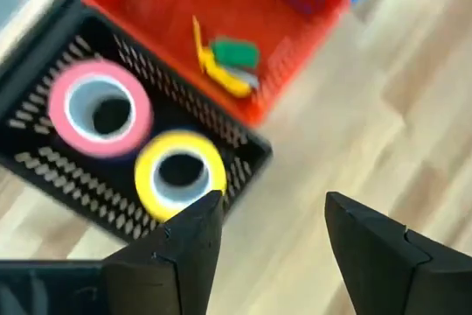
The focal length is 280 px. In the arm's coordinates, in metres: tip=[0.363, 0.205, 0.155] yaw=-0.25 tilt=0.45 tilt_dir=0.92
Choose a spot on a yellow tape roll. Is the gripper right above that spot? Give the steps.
Yellow tape roll: pixel (165, 198)
Spot straight below the gripper: (240, 195)
Gap right in the picture ≈ -0.051 m
Gap up in the picture ≈ -0.001 m
Picture right, in the arm's axes = (cos(yaw), sin(yaw)) = (cos(-0.25), sin(-0.25)) = (0.969, -0.247)
Picture up, in the arm's axes = (-sin(yaw), cos(yaw)) = (0.247, 0.969)
Move = gap right × picture right + gap up × picture up = -0.051 × (0.969, -0.247) + (-0.001) × (0.247, 0.969) = (-0.050, 0.012) m
Target = tip + move = (0.363, 0.205) + (-0.050, 0.012) = (0.313, 0.217) m
Length of the move = √((-0.050)² + 0.012²) = 0.051 m
Lined up (within 0.02 m)? 0.051 ≥ 0.02, so no
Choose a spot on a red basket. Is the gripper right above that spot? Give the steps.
Red basket: pixel (288, 30)
Spot straight below the gripper: (240, 195)
Gap right in the picture ≈ 0.046 m
Gap up in the picture ≈ 0.141 m
Picture right, in the arm's axes = (cos(yaw), sin(yaw)) = (cos(-0.25), sin(-0.25)) = (0.969, -0.247)
Picture up, in the arm's axes = (-sin(yaw), cos(yaw)) = (0.247, 0.969)
Move = gap right × picture right + gap up × picture up = 0.046 × (0.969, -0.247) + 0.141 × (0.247, 0.969) = (0.079, 0.125) m
Target = tip + move = (0.363, 0.205) + (0.079, 0.125) = (0.442, 0.330) m
Length of the move = √(0.079² + 0.125²) = 0.148 m
Lined up (within 0.02 m)? 0.148 ≥ 0.02, so no
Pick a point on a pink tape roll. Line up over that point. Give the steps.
Pink tape roll: pixel (95, 81)
Spot straight below the gripper: (240, 195)
Gap right in the picture ≈ -0.095 m
Gap up in the picture ≈ 0.075 m
Picture right, in the arm's axes = (cos(yaw), sin(yaw)) = (cos(-0.25), sin(-0.25)) = (0.969, -0.247)
Picture up, in the arm's axes = (-sin(yaw), cos(yaw)) = (0.247, 0.969)
Move = gap right × picture right + gap up × picture up = -0.095 × (0.969, -0.247) + 0.075 × (0.247, 0.969) = (-0.074, 0.096) m
Target = tip + move = (0.363, 0.205) + (-0.074, 0.096) = (0.289, 0.301) m
Length of the move = √((-0.074)² + 0.096²) = 0.121 m
Lined up before the move (within 0.02 m)? 0.121 ≥ 0.02, so no
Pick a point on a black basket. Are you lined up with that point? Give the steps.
Black basket: pixel (74, 35)
Spot straight below the gripper: (240, 195)
Gap right in the picture ≈ -0.109 m
Gap up in the picture ≈ 0.103 m
Picture right, in the arm's axes = (cos(yaw), sin(yaw)) = (cos(-0.25), sin(-0.25)) = (0.969, -0.247)
Picture up, in the arm's axes = (-sin(yaw), cos(yaw)) = (0.247, 0.969)
Move = gap right × picture right + gap up × picture up = -0.109 × (0.969, -0.247) + 0.103 × (0.247, 0.969) = (-0.080, 0.127) m
Target = tip + move = (0.363, 0.205) + (-0.080, 0.127) = (0.283, 0.332) m
Length of the move = √((-0.080)² + 0.127²) = 0.150 m
Lined up (within 0.02 m)? 0.150 ≥ 0.02, so no
